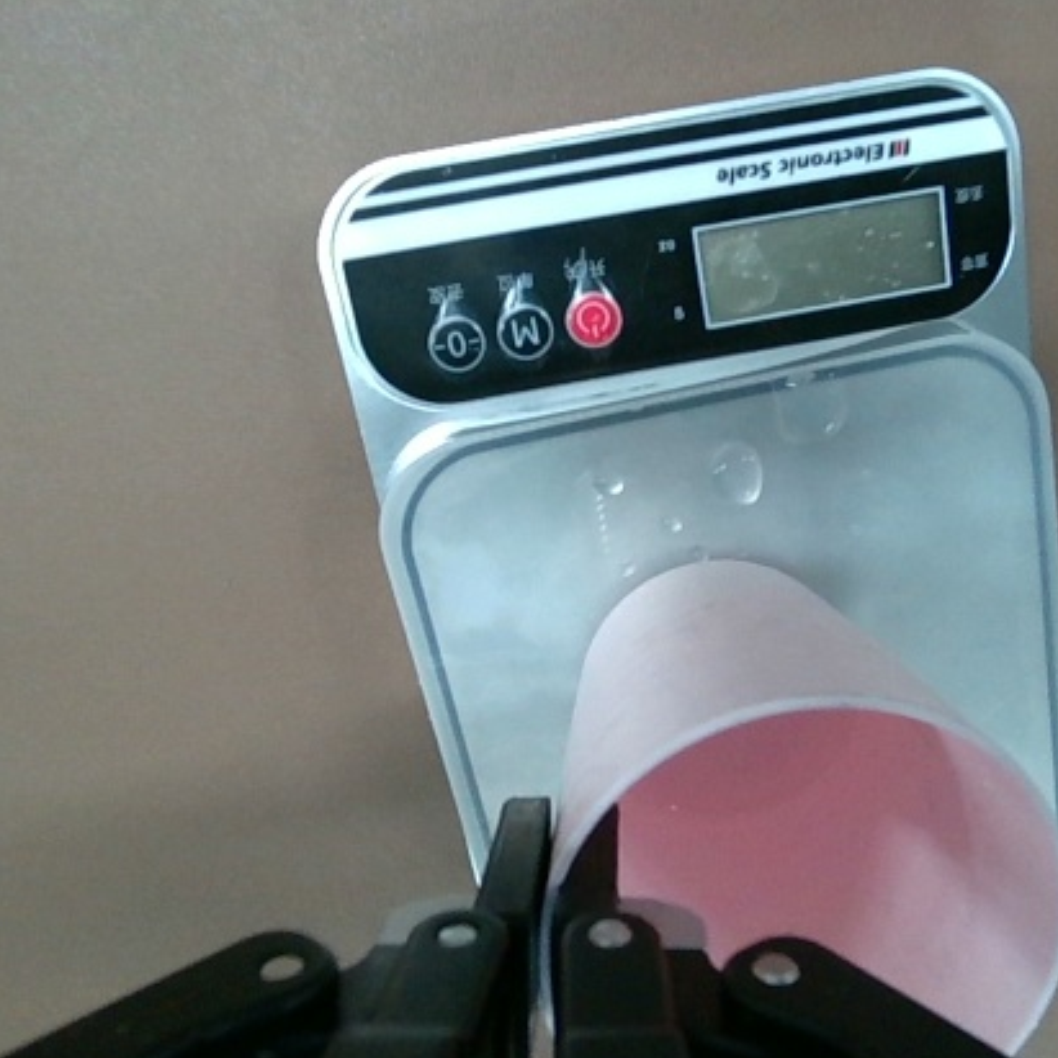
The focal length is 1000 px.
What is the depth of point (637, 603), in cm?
20.5
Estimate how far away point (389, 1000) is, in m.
0.102
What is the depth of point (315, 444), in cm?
23.4
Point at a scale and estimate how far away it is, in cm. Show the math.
Location: (644, 346)
Opposite edges: (383, 528), (1050, 455)
Apparent size = √((1050 - 383)² + (528 - 455)²) = 671 px
True size ≈ 14.3 cm
Depth = focal length × true size / apparent size = 1000 × 14.3 / 671 = 21.3 cm
